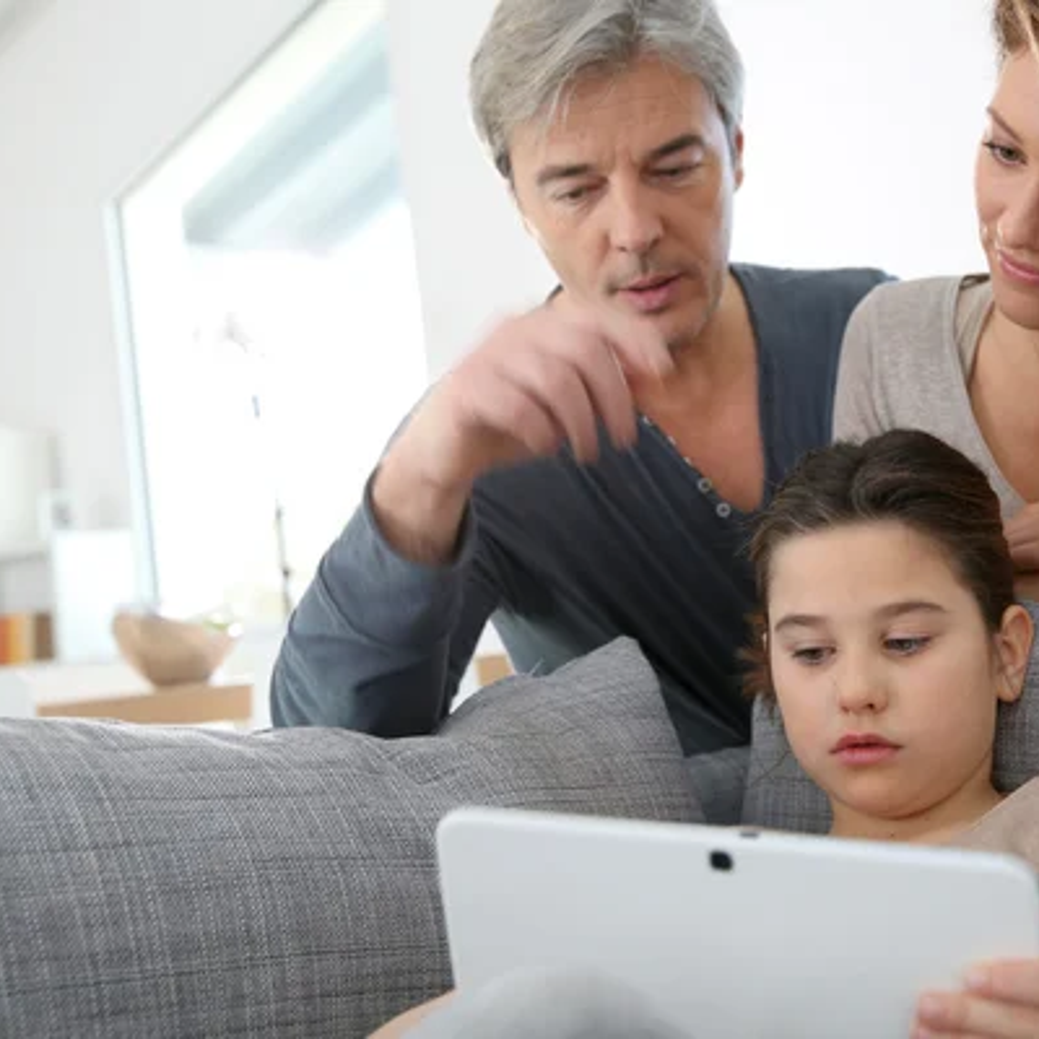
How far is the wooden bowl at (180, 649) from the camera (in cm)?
379.9
